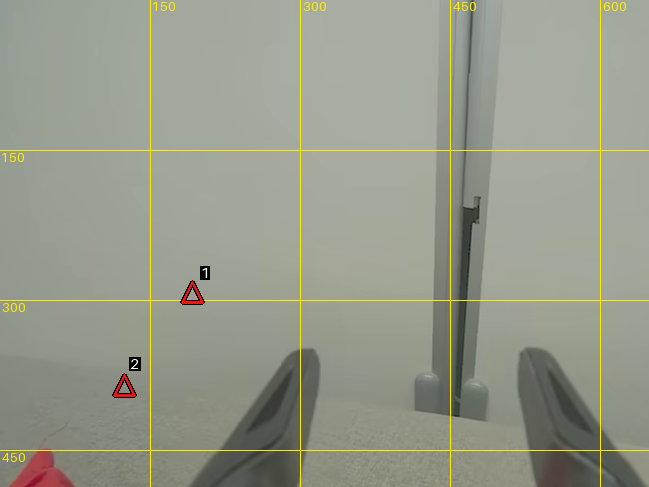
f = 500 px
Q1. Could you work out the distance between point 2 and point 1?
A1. 0.344 meters

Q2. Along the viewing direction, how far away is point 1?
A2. 0.844 meters

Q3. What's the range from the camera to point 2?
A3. 0.505 meters

